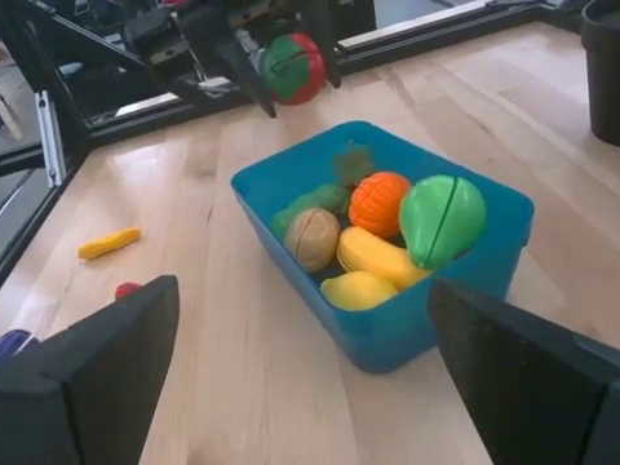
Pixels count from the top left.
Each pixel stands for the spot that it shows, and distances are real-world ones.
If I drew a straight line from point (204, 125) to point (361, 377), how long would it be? Looks like 50.5 cm.
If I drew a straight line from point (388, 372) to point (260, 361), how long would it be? Looks like 8.4 cm.
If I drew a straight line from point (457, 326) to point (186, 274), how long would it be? Looks like 30.7 cm.
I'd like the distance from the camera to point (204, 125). 64.7 cm, roughly.
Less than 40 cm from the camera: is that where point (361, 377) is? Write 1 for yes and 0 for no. 1
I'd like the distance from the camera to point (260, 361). It's 28.1 cm away.
